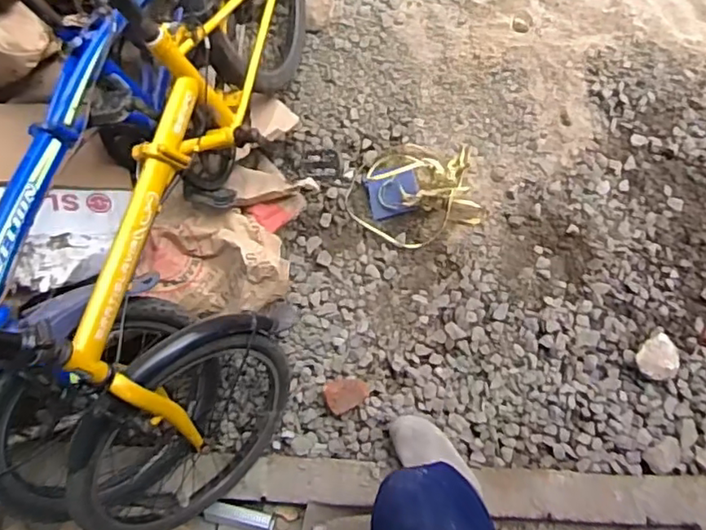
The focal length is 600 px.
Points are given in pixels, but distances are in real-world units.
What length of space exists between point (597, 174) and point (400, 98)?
523 millimetres

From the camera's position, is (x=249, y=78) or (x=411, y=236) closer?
(x=249, y=78)

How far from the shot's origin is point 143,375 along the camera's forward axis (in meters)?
0.99

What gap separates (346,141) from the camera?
151.3 cm

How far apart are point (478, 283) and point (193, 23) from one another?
0.83 metres

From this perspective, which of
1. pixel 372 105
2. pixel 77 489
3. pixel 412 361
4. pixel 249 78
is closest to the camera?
pixel 77 489

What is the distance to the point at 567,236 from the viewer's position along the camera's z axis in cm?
144.9

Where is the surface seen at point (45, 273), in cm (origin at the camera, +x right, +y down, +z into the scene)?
(-58.3, 1.6, 113.0)

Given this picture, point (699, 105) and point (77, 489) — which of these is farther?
point (699, 105)

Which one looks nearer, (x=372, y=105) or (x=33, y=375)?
(x=33, y=375)

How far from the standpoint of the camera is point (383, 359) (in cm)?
137.2

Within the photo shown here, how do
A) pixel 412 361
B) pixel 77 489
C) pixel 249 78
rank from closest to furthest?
pixel 77 489
pixel 249 78
pixel 412 361

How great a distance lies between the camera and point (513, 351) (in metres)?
1.37

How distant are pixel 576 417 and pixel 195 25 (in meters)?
1.14

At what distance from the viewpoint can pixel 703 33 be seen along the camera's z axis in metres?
1.50

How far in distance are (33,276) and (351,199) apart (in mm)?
730

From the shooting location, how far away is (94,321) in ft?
2.96

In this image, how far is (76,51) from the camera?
1154mm

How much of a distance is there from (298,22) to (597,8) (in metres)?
0.75

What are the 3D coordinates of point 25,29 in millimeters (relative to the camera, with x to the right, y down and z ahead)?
(-682, -490, 1243)

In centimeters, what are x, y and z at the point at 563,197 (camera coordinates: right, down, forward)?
(51.6, -16.5, 146.0)

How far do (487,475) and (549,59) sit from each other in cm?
101.1

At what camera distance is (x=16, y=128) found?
132.6 centimetres
